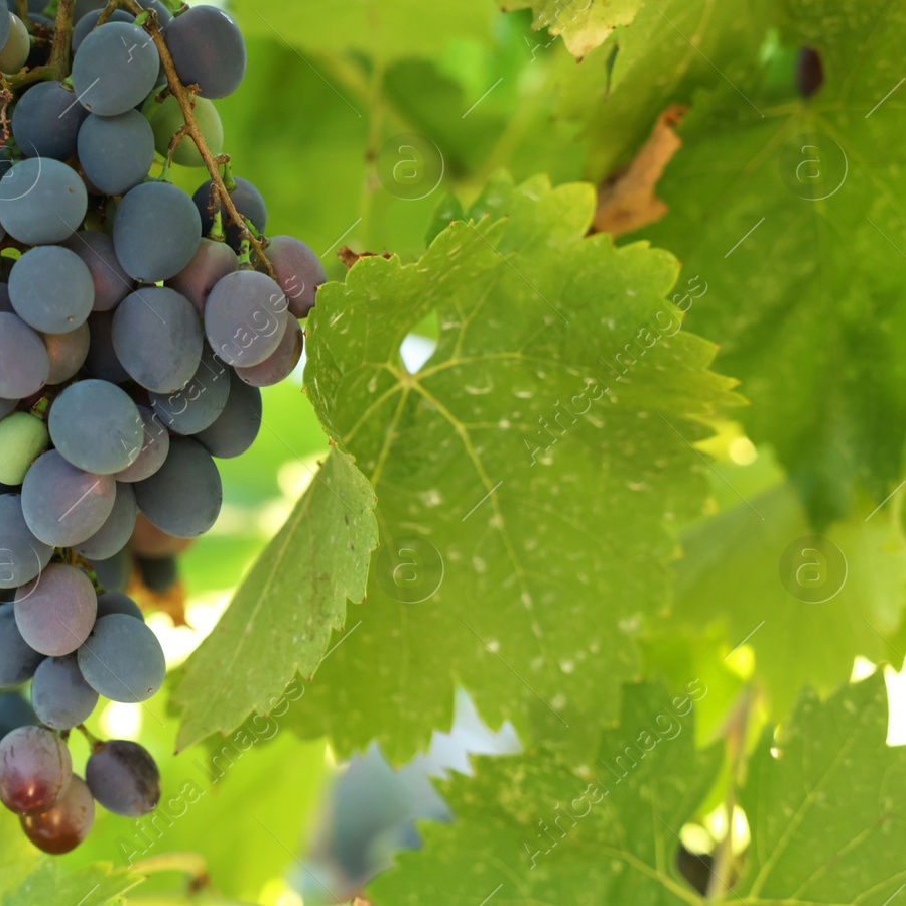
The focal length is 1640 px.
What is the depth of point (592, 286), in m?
0.27
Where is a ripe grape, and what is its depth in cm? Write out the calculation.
Position in the image: (157, 338)
Opposite edges: (151, 287), (165, 392)
Span in the image = √((165 - 151)² + (392 - 287)²) = 106 px
Actual span ≈ 1.5 cm
Depth = focal length × actual span / span in the image = 1640 × 1.5 / 106 = 23.2 cm
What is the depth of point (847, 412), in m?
0.30
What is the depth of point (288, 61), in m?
0.38
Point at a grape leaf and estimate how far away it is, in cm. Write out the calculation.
Position in the image: (509, 470)
Opposite edges: (402, 760), (557, 188)
Span in the image = √((557 - 402)² + (760 - 188)²) = 593 px
Actual span ≈ 10.6 cm
Depth = focal length × actual span / span in the image = 1640 × 10.6 / 593 = 29.3 cm
